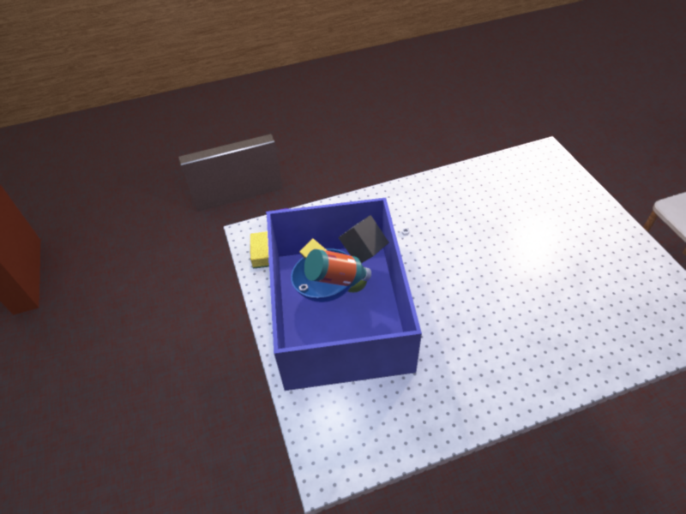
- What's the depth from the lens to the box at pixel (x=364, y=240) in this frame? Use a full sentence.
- The distance between the camera and the box at pixel (x=364, y=240) comes out to 4.0 ft.
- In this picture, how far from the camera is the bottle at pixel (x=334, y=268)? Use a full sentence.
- The range from the camera to the bottle at pixel (x=334, y=268) is 3.7 ft.
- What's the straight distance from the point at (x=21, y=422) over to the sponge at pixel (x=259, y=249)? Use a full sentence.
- The segment joining the point at (x=21, y=422) and the sponge at pixel (x=259, y=249) has a length of 4.8 ft.
